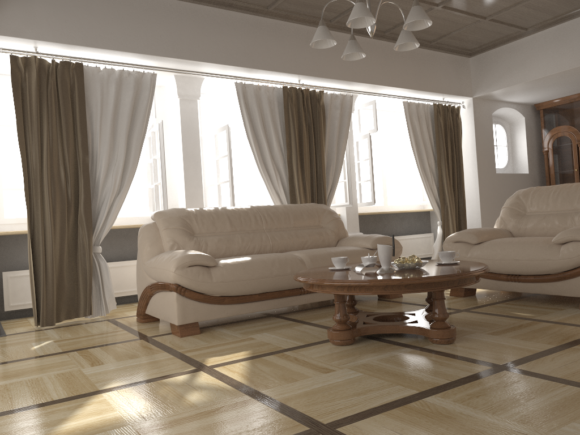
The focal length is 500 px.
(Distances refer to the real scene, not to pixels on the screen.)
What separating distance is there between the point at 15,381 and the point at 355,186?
184 inches

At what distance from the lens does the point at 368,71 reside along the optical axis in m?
5.93

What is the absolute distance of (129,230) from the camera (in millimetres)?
5231

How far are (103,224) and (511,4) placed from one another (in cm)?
474

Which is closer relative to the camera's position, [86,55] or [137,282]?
[137,282]

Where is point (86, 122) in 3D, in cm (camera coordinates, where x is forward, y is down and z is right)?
(429, -81, -174)

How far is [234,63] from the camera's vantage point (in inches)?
196

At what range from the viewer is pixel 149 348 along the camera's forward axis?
307 centimetres

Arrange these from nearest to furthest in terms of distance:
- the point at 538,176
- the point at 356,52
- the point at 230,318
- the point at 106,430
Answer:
the point at 106,430 → the point at 356,52 → the point at 230,318 → the point at 538,176

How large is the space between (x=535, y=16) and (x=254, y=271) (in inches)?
181

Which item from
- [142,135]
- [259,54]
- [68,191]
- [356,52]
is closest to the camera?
[356,52]

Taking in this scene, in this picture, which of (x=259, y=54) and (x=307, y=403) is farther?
(x=259, y=54)

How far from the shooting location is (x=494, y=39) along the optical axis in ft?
21.1

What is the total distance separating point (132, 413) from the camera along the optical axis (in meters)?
1.96

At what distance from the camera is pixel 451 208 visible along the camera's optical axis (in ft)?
21.8

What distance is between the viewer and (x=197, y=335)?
3350 millimetres

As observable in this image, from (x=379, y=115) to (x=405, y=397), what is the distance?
5916mm

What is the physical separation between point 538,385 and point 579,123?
640 cm

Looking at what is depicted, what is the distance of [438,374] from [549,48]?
5308 mm

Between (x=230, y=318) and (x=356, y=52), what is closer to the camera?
(x=356, y=52)

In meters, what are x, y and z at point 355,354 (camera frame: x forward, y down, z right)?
(2.61, 0.71, 0.34)

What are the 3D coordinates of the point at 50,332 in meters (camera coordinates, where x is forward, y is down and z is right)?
(3.80, 0.87, -1.81)

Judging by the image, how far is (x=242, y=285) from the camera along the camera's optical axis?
354 cm
